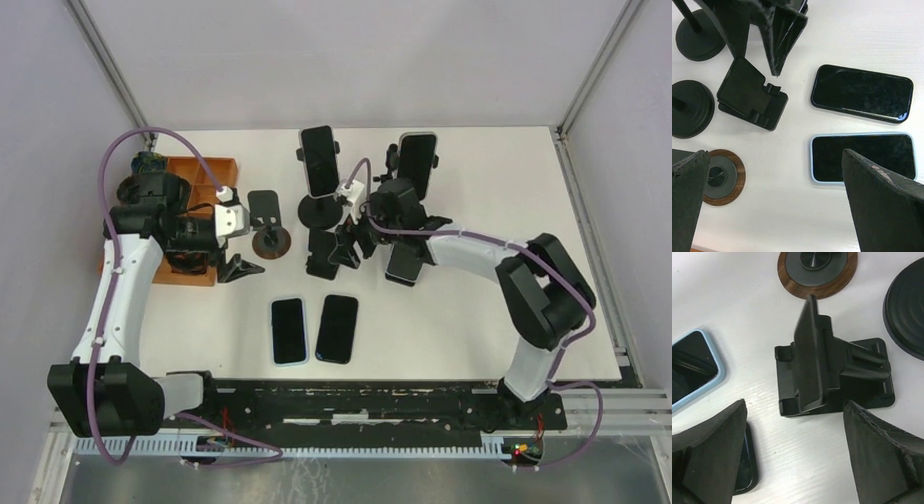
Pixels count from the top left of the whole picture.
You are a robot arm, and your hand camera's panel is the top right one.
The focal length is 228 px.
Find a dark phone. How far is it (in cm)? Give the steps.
Position in the image: (862, 92)
Edge pixels: (814, 84), (910, 102)
Apparent size = √((910 − 814)² + (102 − 84)²) = 98 px
Real size ≈ 15.1 cm
Depth = focal length × real size ÷ apparent size = 228 × 15.1 ÷ 98 = 35.1 cm
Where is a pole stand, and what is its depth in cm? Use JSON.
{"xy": [685, 107], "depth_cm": 41.3}
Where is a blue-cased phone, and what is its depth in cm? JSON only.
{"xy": [867, 149], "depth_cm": 33.9}
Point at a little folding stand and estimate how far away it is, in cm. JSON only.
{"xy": [753, 99], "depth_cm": 34.3}
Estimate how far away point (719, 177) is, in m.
0.37
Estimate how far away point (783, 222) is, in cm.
35.1
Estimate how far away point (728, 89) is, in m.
0.30
